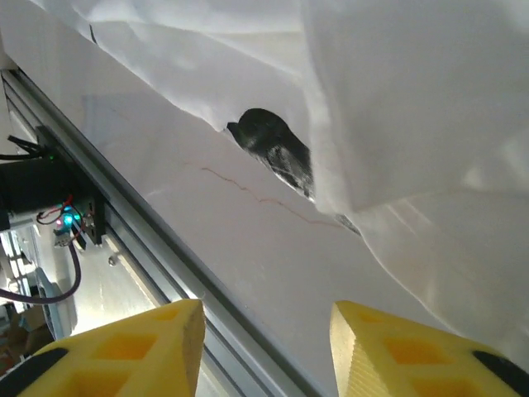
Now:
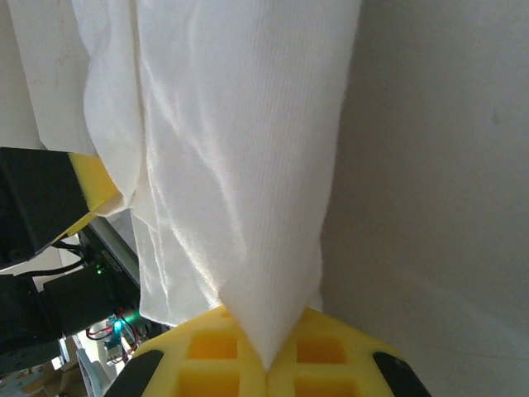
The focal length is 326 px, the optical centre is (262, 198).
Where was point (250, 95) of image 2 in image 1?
out of view
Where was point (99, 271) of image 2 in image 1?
[52, 161]
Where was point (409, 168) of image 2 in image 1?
out of view
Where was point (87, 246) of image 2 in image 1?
[45, 148]
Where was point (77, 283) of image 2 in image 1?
[30, 167]
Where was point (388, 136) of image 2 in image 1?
out of view
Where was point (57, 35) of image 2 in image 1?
out of view
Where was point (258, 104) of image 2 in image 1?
out of view
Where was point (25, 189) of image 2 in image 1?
out of view
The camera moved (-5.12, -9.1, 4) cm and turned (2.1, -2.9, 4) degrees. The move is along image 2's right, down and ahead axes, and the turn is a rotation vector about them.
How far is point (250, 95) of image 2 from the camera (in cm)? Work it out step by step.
Same point in image 1: out of view, so can't triangulate
Estimated depth ~ 7.8 cm
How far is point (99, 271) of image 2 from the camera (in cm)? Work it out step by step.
Same point in image 1: (52, 161)
Lens distortion: small
With the camera's turn undone = (52, 161) rotated by (-2.1, 2.9, -4) degrees = (74, 188)
Parallax in y = 188 - 271 = -83 px
Pixels from centre = 188 - 198 = -10 px
Depth = (focal length * move down - pixels from centre * move ahead) / parallax = (326 * (-9.1) - (-10) * 4) / (-83) = (-2966.6 - (-40)) / (-83) = -2926.6 / (-83) = 35.3 cm
